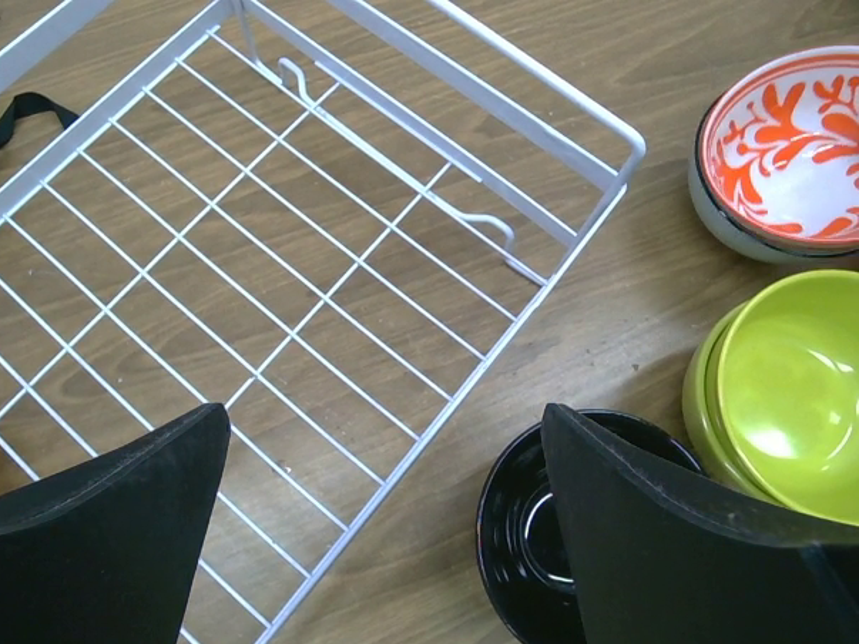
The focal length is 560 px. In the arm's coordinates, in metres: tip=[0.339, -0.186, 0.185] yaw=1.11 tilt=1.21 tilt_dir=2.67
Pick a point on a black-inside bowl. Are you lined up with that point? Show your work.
Black-inside bowl: pixel (524, 569)
Where the gripper would land if lowered straight down: (390, 469)
Error right in the picture: about 0.066 m
Error up in the picture: about -0.045 m
Picture right, in the arm's axes = (cos(yaw), sin(yaw)) = (cos(1.11), sin(1.11)) = (0.445, 0.896)
Picture up, in the arm's axes = (-sin(yaw), cos(yaw)) = (-0.896, 0.445)
Move = error right * picture right + error up * picture up = 0.066 * (0.445, 0.896) + (-0.045) * (-0.896, 0.445) = (0.070, 0.039) m
Target = tip + move = (0.339, -0.186) + (0.070, 0.039) = (0.409, -0.147) m
Distance to move = sqrt(0.070^2 + 0.039^2) = 0.080 m
Lined up (within 0.02 m)? 0.080 >= 0.02, so no
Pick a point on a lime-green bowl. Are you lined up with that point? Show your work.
Lime-green bowl: pixel (788, 366)
Where the gripper would land if lowered straight down: (390, 469)
Error right in the picture: about 0.205 m
Error up in the picture: about 0.052 m
Picture right, in the arm's axes = (cos(yaw), sin(yaw)) = (cos(1.11), sin(1.11)) = (0.445, 0.896)
Picture up, in the arm's axes = (-sin(yaw), cos(yaw)) = (-0.896, 0.445)
Move = error right * picture right + error up * picture up = 0.205 * (0.445, 0.896) + 0.052 * (-0.896, 0.445) = (0.045, 0.207) m
Target = tip + move = (0.339, -0.186) + (0.045, 0.207) = (0.384, 0.021) m
Distance to move = sqrt(0.045^2 + 0.207^2) = 0.212 m
Lined up (within 0.02 m)? 0.212 >= 0.02, so no
